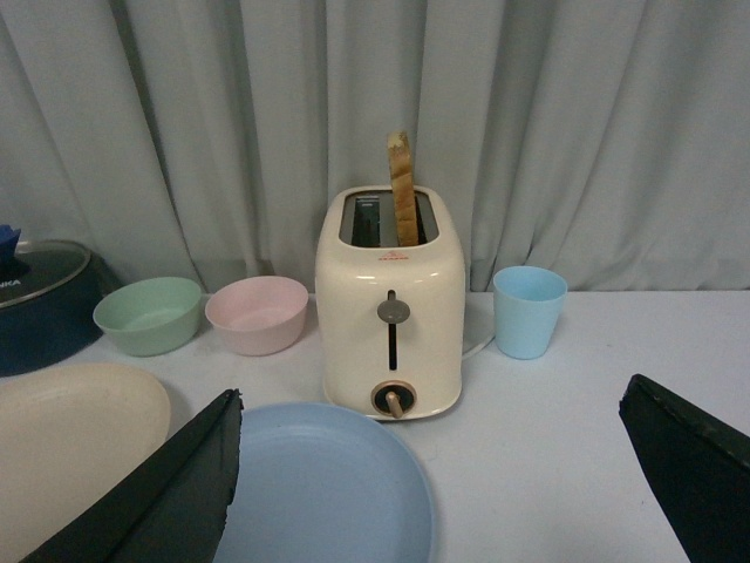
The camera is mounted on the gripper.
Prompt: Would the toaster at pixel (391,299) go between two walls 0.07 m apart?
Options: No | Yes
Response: No

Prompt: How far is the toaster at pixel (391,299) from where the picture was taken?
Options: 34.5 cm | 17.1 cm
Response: 34.5 cm

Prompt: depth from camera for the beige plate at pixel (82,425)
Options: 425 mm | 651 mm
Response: 425 mm

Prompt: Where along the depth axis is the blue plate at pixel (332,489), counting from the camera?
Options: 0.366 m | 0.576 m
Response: 0.366 m

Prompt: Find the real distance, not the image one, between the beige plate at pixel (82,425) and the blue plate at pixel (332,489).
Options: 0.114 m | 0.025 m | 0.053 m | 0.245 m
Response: 0.245 m

